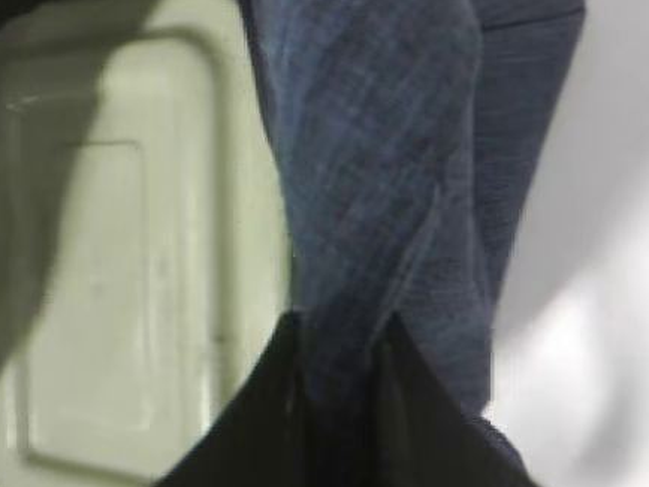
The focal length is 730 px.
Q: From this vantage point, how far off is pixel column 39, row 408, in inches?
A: 7.8 inches
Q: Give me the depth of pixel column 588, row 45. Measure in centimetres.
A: 22.1 centimetres
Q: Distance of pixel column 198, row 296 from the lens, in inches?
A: 6.6 inches
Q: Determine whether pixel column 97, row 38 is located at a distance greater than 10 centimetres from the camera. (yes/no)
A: yes
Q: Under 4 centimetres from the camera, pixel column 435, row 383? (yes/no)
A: no
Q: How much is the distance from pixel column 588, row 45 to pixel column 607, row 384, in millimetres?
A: 107 millimetres
